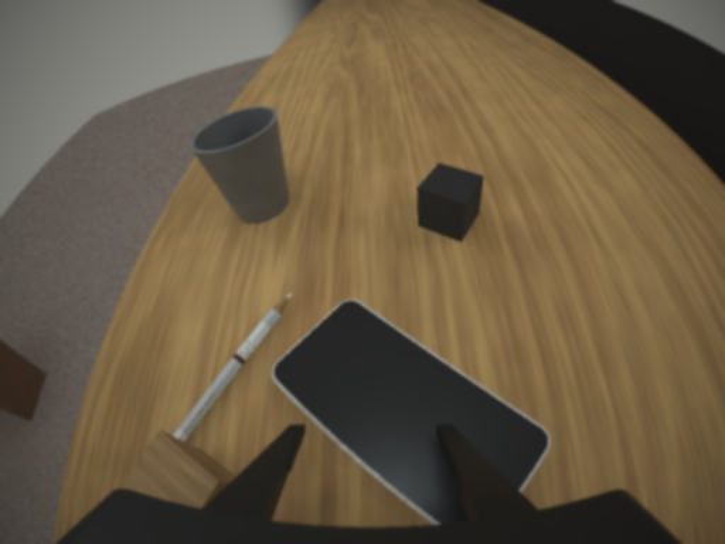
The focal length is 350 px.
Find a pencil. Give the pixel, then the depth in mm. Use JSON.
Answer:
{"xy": [230, 371], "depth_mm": 191}

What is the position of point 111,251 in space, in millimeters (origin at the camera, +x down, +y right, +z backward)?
(-118, -1439, -1666)

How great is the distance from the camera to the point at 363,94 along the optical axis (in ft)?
1.416

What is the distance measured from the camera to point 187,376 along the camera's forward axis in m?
0.199

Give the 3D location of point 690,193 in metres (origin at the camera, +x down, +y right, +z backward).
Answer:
(-0.081, 0.337, -0.246)

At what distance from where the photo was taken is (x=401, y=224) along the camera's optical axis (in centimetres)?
26.0

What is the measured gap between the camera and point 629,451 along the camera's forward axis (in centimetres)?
13.3

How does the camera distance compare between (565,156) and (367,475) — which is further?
(565,156)

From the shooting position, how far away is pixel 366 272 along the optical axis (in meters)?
0.234

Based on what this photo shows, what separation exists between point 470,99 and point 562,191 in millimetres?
196

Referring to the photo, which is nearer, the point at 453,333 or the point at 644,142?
the point at 453,333

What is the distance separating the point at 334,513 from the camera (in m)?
0.142

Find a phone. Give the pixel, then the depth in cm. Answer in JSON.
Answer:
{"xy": [401, 408], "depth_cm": 16.5}

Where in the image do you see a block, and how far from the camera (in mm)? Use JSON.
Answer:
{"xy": [177, 472], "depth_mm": 122}

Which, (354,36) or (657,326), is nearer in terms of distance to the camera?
(657,326)

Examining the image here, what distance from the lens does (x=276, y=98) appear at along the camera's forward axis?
468 mm

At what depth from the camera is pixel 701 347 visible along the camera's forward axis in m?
0.155

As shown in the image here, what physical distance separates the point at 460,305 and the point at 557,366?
2.72 inches

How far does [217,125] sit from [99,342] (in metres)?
1.529

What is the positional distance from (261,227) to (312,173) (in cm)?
7.7

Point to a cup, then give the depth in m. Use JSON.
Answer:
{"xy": [247, 162], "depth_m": 0.231}
